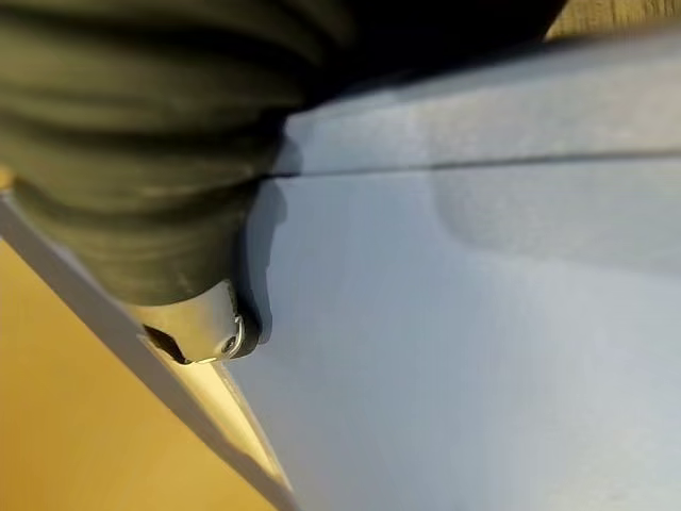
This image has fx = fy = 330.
What's the range from the camera to the spot at pixel (383, 266)?
72 millimetres from the camera.
Compare the spot at pixel (23, 117) with the spot at pixel (513, 404): which one is closer to the camera?
The spot at pixel (23, 117), it seems.
Tell me the distance between the camera and the spot at pixel (626, 491).
Depth: 81 millimetres.
If I'm looking through this camera, how far away is the spot at pixel (228, 279)?
I'd estimate 104 millimetres.
the depth at the spot at pixel (625, 410)?
Its depth is about 68 millimetres.
Using depth, how far is the spot at pixel (625, 410) from the spot at pixel (383, 266)?
Around 58 millimetres, point to point.
Where along the depth axis is the spot at pixel (213, 287), counting from the camera?
Around 101 millimetres.
